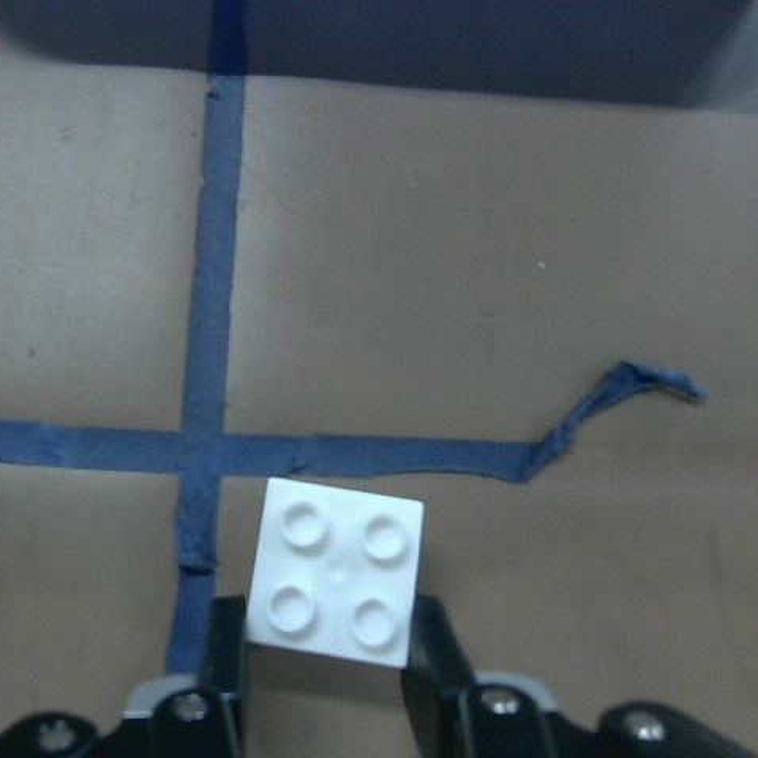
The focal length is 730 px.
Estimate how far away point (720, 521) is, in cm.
17.3
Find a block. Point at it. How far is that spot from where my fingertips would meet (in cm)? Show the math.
Where the fingertips would meet: at (325, 648), depth ≈ 16.0 cm
Block: at (335, 572), depth ≈ 14.4 cm
Forward = object depth - fingertip depth = 14.4 - 16.0 = -1.6 cm
Right of the fingertips ≈ 0.1 cm
Down from the fingertips ≈ -2.1 cm
Total distance = sqrt(forward^2 + right^2 + down^2) = sqrt((-1.6)^2 + 0.1^2 + (-2.1)^2) = 2.6 cm
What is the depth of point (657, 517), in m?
0.17
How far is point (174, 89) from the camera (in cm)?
19.6
